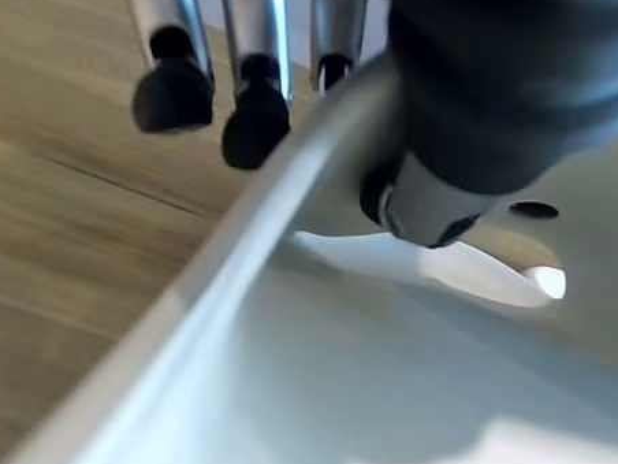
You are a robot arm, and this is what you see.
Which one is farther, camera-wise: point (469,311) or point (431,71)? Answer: It's point (469,311).
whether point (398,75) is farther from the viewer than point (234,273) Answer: no
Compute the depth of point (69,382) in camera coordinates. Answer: 17.6 cm from the camera.
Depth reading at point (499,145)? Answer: Maybe 6.8 cm.
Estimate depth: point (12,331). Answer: Roughly 18.0 cm.
